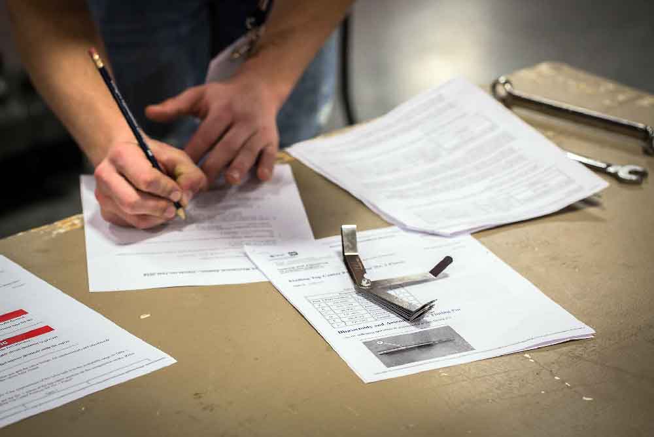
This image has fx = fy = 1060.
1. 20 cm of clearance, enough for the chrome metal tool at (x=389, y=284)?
yep
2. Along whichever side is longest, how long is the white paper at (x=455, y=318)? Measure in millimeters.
290 mm
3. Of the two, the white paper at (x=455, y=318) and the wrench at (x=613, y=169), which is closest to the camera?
the white paper
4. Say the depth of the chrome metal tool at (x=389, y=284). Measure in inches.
34.8 in
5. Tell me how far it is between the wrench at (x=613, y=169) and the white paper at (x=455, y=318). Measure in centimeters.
32.4 cm
